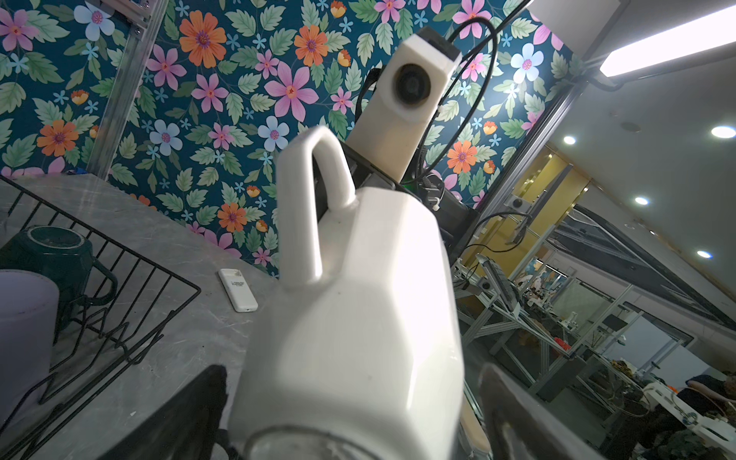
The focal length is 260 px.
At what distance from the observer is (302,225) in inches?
3.39

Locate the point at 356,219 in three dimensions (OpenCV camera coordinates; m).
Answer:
(0.001, -0.006, 0.112)

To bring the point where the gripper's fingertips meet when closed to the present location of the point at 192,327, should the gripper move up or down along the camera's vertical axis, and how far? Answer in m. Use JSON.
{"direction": "down", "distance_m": 0.115}

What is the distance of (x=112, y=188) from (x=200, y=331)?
0.49 metres

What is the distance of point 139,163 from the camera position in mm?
743

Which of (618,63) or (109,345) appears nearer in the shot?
(109,345)

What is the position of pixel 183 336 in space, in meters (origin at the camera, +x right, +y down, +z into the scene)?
(-0.302, 0.172, 0.458)

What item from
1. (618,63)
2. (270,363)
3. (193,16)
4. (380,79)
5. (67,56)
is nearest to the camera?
(270,363)

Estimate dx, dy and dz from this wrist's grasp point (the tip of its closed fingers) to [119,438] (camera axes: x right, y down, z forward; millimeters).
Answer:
(-279, 179, 212)

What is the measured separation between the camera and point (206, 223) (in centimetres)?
79.6

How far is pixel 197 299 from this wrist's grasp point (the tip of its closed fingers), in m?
0.56

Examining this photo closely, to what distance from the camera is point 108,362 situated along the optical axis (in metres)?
0.36

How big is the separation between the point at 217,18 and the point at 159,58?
184mm

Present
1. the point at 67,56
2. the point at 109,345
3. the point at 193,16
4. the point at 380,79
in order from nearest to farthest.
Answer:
1. the point at 380,79
2. the point at 109,345
3. the point at 67,56
4. the point at 193,16

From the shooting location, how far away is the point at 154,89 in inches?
27.32

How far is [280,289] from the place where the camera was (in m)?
0.09

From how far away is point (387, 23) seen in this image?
664 mm

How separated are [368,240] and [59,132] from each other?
882 mm

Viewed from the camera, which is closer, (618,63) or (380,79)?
(380,79)

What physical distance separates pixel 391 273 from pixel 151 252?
0.68 metres

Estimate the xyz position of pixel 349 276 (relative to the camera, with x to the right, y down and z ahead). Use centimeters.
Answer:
(-0.1, 1.3, 8.1)

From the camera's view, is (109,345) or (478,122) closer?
(109,345)

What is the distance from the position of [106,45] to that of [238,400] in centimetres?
88.2

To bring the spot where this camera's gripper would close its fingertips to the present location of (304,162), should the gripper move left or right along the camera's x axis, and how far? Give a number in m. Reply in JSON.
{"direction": "left", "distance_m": 0.017}

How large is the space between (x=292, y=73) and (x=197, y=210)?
0.47 m

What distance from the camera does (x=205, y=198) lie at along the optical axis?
77.6 cm

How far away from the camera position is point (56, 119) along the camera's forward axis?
0.58m
